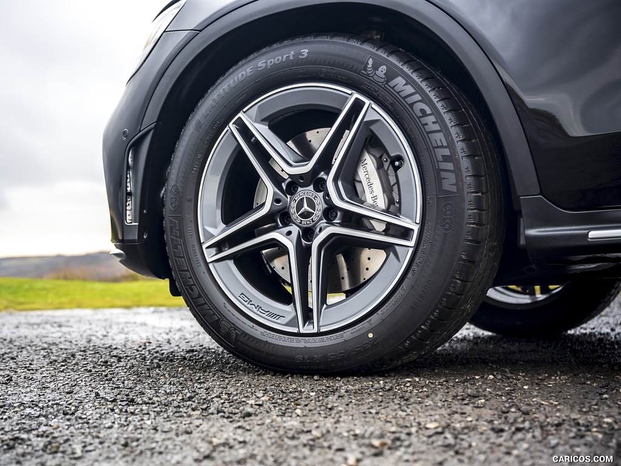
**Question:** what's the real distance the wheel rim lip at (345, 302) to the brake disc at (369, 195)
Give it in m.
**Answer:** 0.23 meters.

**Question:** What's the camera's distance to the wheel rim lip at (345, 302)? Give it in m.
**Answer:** 1.64 meters.

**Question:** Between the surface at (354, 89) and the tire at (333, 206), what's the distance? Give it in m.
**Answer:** 0.25 meters.

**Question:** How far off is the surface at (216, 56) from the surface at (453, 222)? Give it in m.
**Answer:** 0.66 meters.

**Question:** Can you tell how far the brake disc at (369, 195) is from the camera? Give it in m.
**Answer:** 1.67 meters.

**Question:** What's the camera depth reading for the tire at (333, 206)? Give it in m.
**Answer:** 1.65 meters.

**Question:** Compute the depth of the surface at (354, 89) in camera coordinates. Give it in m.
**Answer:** 1.65 meters.

